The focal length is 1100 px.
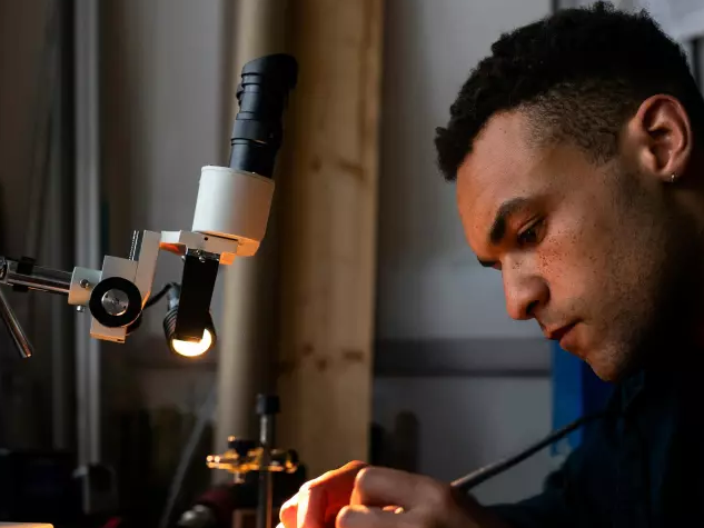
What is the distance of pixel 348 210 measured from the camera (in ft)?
7.08

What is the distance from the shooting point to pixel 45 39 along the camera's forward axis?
2187mm

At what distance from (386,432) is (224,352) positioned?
0.37m

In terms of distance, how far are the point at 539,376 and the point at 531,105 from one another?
3.63 feet

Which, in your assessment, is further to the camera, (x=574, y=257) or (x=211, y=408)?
(x=211, y=408)

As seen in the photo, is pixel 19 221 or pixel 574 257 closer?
pixel 574 257

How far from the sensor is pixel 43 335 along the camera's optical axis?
2127 mm

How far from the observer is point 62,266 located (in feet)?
6.97

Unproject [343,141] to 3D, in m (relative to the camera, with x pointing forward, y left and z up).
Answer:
(2.18, 0.02, 0.24)

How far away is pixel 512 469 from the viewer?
7.20ft

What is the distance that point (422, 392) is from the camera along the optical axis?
86.7 inches

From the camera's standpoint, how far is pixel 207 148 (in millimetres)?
2199

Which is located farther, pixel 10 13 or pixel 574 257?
pixel 10 13

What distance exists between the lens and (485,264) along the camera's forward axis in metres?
1.22

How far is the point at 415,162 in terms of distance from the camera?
225 centimetres

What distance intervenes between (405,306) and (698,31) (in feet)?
2.69

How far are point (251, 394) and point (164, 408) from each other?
20 cm

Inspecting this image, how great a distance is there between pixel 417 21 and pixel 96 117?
0.67 meters

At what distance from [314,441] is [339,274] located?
1.07 feet

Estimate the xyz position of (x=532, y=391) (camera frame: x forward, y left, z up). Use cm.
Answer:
(219, -36, -26)

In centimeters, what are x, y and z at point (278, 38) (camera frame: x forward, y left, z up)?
(213, 14, 43)
